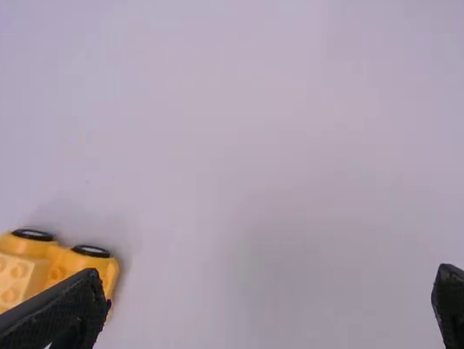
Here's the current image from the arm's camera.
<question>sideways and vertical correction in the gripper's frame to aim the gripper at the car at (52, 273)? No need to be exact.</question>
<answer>left: 16 cm; down: 11 cm</answer>
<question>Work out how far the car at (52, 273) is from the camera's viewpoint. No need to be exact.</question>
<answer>around 24 cm</answer>
